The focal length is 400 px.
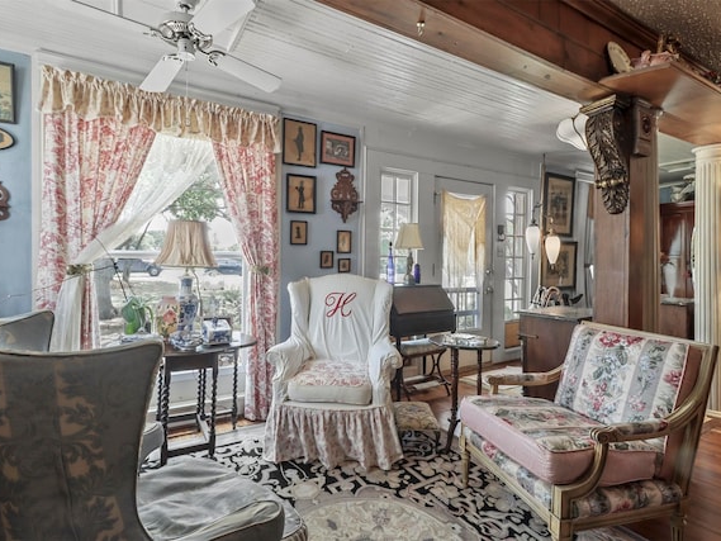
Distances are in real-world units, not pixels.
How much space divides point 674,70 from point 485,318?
3.24 metres

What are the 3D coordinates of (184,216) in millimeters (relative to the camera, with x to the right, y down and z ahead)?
(-1398, -431, 3108)

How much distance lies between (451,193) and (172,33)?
3394 millimetres

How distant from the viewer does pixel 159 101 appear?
9.03 ft

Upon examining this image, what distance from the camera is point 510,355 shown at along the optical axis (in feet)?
16.7

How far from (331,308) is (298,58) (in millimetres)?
1755

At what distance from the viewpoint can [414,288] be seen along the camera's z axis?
3.69m

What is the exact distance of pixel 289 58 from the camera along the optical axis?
264 centimetres

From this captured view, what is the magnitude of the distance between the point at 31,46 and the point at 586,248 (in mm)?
6388

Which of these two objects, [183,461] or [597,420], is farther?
[597,420]

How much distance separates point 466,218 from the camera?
4.65 metres

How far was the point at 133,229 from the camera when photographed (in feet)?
9.07

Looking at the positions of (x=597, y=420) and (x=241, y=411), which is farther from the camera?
(x=241, y=411)

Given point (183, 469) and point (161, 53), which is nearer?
point (183, 469)

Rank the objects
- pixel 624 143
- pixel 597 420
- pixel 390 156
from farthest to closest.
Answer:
pixel 390 156
pixel 624 143
pixel 597 420

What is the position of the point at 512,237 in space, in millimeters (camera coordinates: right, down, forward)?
(1943, -422, 5186)

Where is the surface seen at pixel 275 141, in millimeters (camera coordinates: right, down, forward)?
(-695, -1054, 3228)

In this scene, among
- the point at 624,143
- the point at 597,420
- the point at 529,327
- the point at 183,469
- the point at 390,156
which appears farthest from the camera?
the point at 390,156

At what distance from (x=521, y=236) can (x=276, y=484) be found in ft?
14.1

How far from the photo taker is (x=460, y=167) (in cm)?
456

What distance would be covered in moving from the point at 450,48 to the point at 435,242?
269cm

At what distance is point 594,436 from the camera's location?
1566 millimetres

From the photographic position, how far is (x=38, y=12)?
2091 millimetres
